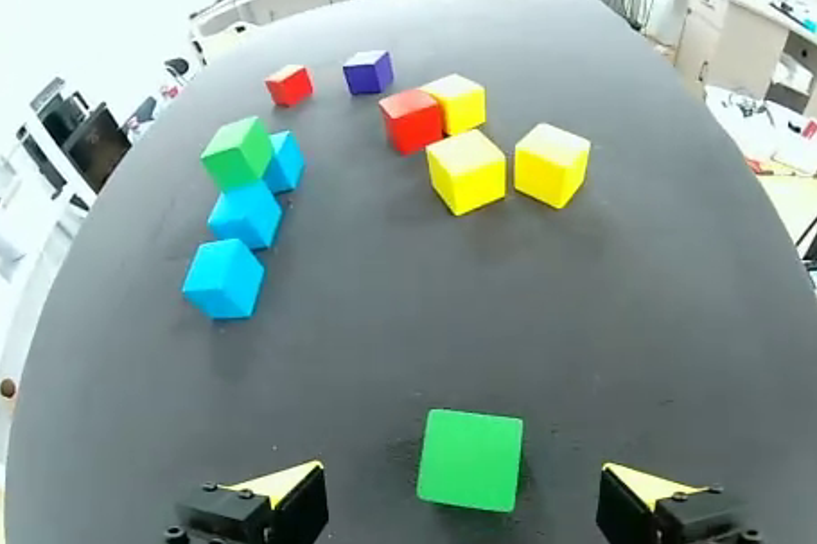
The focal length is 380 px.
Q1. Planning a pinch grasp on the green cube at (x=469, y=458): how wide is it? [centimeters] Leave out the unit.
A1. 3.1

Q2. Who's closer to the camera, the blue cube at (x=225, y=273) or the green cube at (x=469, y=458)?
A2. green cube

Q3. Farther one, the red cube at (x=413, y=115) or the purple cube at (x=368, y=72)?
A3. purple cube

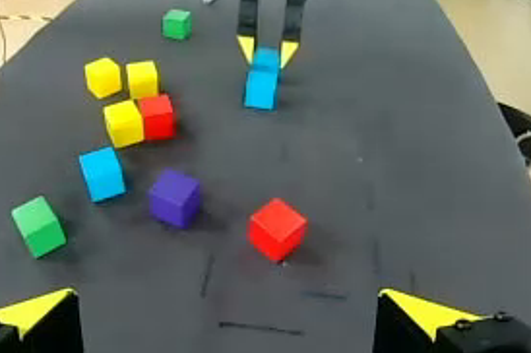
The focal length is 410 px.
Q4. Planning a pinch grasp on the red cube at (x=276, y=229): how wide is it? [centimeters] Leave out the unit.
A4. 3.9

